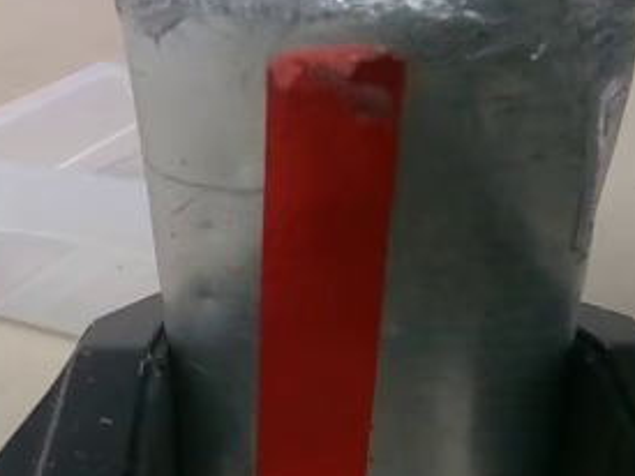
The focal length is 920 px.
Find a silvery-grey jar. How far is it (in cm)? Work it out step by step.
Pixel: (356, 382)
Edges: (159, 262), (591, 225)
Apparent size = sqrt((591 - 159)^2 + (262 - 225)^2) = 434 px
True size: about 3.6 cm
Depth = focal length * true size / apparent size = 920 * 3.6 / 434 = 7.6 cm
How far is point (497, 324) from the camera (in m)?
0.07
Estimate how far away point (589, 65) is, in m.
0.07
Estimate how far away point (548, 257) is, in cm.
7.1
